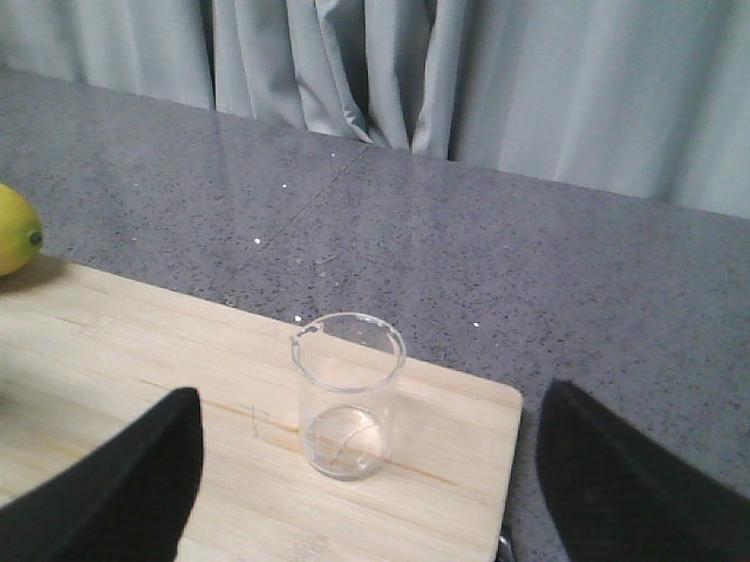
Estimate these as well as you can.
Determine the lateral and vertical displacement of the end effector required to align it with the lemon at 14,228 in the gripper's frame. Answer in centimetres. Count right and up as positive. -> -21.2, -2.7
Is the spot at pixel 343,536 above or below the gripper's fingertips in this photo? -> below
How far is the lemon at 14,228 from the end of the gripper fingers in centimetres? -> 31.5
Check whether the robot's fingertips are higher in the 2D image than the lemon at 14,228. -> no
